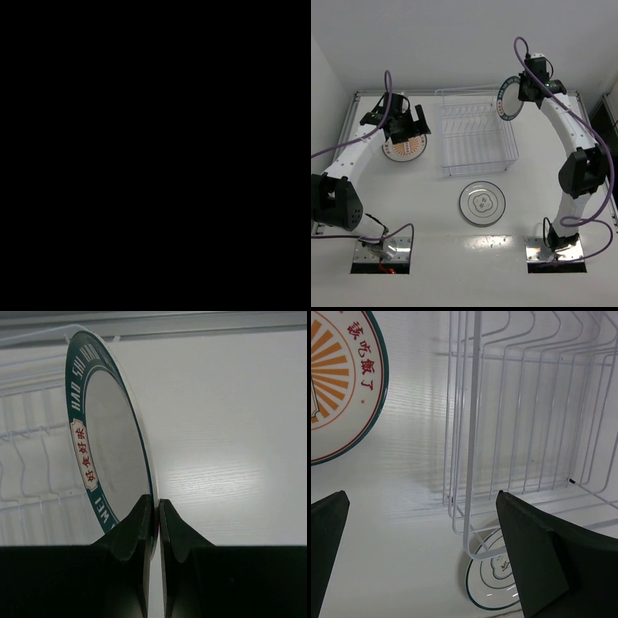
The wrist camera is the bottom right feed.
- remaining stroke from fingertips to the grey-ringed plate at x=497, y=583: 4.3 cm
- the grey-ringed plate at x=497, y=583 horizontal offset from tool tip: right 12.4 cm
